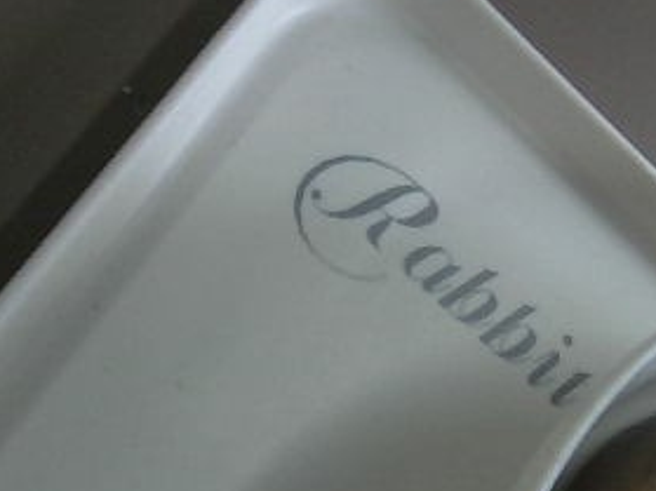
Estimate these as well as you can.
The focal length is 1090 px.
Question: How far does the spot at pixel column 652, row 447 lie from the point of view of this shot? Roughly is fine. Answer in a sentence.
Answer: It's about 18cm away.

Question: How far does the spot at pixel column 558, row 153 lie from the point of view of this shot? Roughly is fine. Answer in a sentence.
Answer: It's about 23cm away.

Question: How far does the spot at pixel column 149, row 231 lie from the point of view of this shot? Roughly is fine. Answer in a sentence.
Answer: It's about 19cm away.

